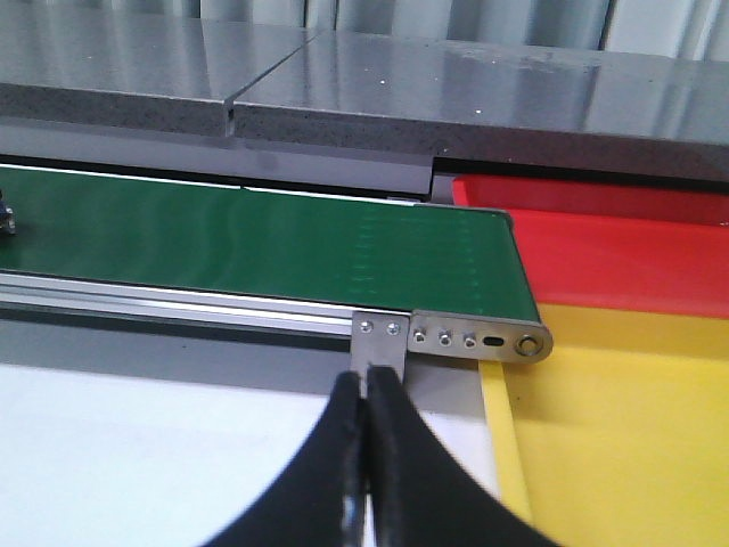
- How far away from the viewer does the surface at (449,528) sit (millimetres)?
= 63
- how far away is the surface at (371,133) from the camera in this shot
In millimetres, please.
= 592
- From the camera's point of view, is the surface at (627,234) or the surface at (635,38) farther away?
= surface at (635,38)
